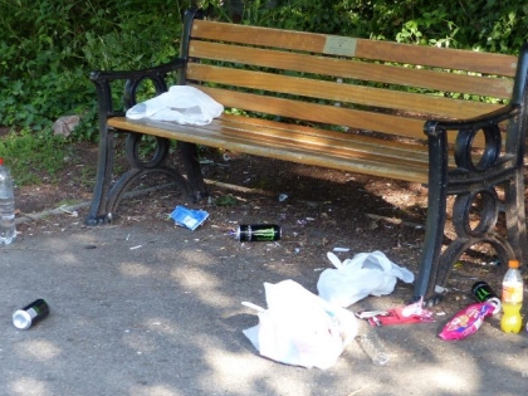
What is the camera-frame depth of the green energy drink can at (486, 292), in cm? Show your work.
Edge pixels: (472, 294), (497, 294)
Real span parallel to the image plane ~ 10.5 cm
Apparent span = 497 - 472 = 25 px
Focal length ~ 1120 px
Depth = focal length * real span / apparent span = 1120 * 10.5 / 25 = 470.4 cm
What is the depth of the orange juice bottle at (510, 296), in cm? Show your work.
Edge pixels: (513, 259), (511, 333)
Real span parallel to the image plane ~ 29.3 cm
Apparent span = sqrt((513 - 511)**2 + (333 - 259)**2) = 74 px
Depth = focal length * real span / apparent span = 1120 * 29.3 / 74 = 443.5 cm
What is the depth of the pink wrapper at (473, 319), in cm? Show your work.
Edge pixels: (443, 340), (497, 297)
Real span parallel to the image plane ~ 27.6 cm
Apparent span = sqrt((497 - 443)**2 + (340 - 297)**2) = 69 px
Depth = focal length * real span / apparent span = 1120 * 27.6 / 69 = 448.0 cm
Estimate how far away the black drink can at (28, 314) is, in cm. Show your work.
Edge pixels: (12, 324), (48, 305)
Real span parallel to the image plane ~ 16.4 cm
Apparent span = sqrt((48 - 12)**2 + (324 - 305)**2) = 41 px
Depth = focal length * real span / apparent span = 1120 * 16.4 / 41 = 448.0 cm
